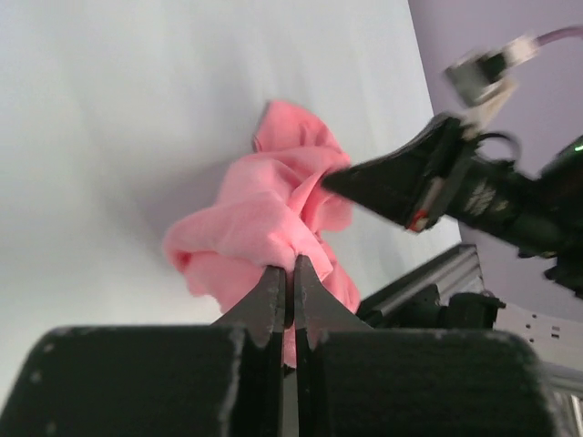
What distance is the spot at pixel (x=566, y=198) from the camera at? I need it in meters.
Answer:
I'd say 0.268 m.
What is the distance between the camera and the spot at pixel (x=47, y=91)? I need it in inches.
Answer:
12.2 in, roughly.
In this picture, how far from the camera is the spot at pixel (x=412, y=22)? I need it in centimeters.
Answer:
Roughly 76.6 cm from the viewpoint.
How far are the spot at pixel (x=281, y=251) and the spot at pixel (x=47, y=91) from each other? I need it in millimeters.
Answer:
About 300 mm, straight-line.
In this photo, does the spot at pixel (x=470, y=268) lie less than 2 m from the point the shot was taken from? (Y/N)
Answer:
Y
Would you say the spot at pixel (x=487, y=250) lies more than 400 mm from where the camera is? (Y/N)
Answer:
Y
